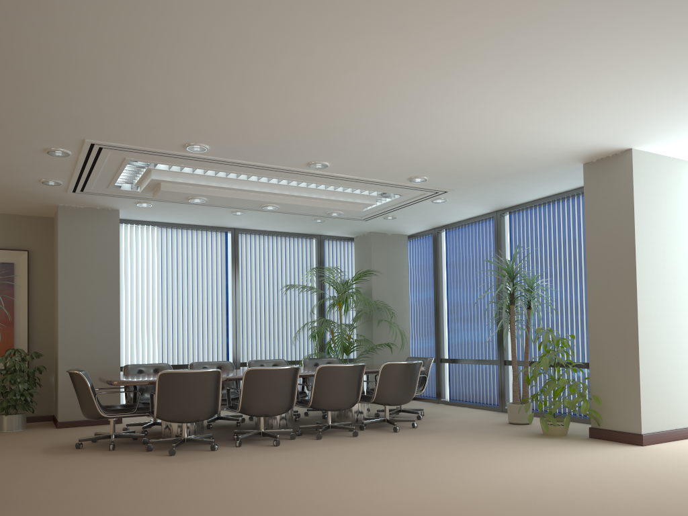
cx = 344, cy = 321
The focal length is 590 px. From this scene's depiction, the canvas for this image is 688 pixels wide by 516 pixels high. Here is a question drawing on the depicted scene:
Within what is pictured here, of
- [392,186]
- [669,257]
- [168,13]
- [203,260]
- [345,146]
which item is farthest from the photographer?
[203,260]

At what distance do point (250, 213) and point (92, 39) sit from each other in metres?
5.12

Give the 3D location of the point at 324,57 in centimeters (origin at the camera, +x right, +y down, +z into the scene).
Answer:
(-13, -179, 402)

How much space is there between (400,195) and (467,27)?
427 cm

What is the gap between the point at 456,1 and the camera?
3.38 metres

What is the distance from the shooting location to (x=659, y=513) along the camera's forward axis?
3.71 metres

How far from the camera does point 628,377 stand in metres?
6.12

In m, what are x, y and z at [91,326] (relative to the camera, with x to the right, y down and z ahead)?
(-3.51, 0.07, 8.23)

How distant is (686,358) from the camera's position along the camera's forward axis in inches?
253

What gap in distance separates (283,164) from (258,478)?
11.1 ft

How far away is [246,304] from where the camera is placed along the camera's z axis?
10186mm

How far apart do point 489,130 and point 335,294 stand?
585 centimetres

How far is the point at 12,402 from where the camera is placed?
25.2 feet

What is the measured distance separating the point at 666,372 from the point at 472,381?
3.71 metres

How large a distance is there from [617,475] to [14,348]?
798cm

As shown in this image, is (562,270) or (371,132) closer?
(371,132)

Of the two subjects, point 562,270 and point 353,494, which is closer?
point 353,494

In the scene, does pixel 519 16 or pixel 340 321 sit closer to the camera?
pixel 519 16

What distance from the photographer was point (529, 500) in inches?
160

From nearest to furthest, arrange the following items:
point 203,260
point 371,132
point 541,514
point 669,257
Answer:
point 541,514 < point 371,132 < point 669,257 < point 203,260

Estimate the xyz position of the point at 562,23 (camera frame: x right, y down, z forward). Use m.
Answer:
(1.34, -1.83, 3.64)

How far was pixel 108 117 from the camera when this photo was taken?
16.4 ft

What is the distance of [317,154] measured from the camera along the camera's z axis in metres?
6.12
